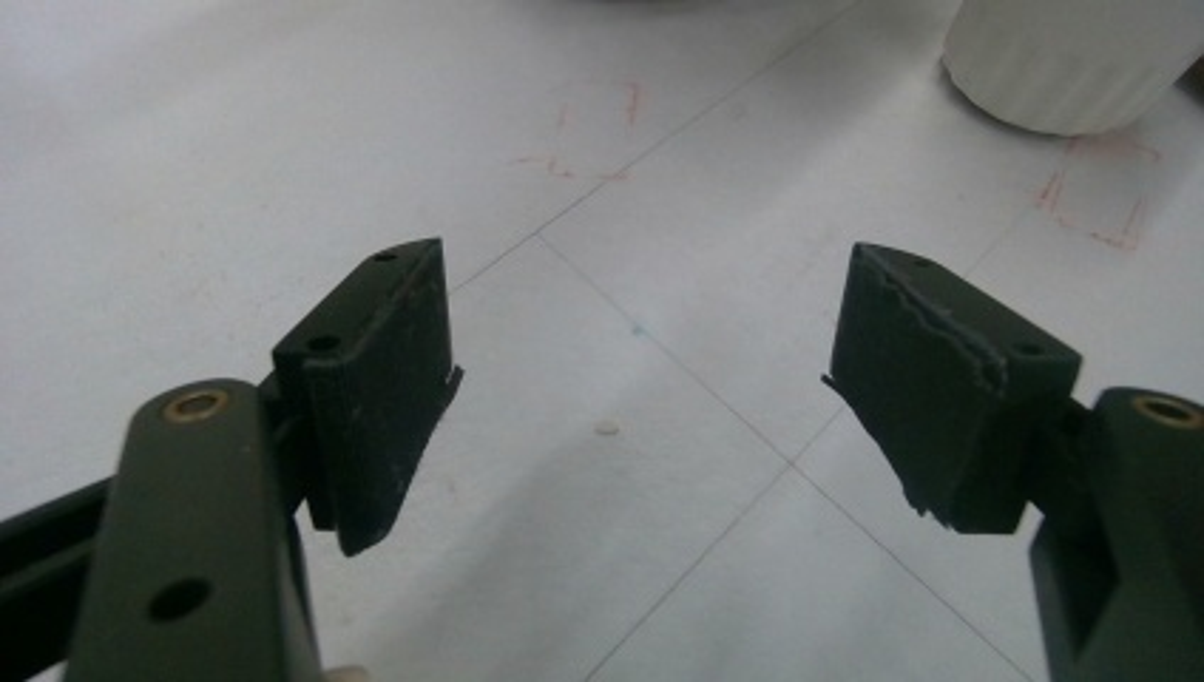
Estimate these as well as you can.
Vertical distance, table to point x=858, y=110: 0.0 cm
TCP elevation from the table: 4.7 cm
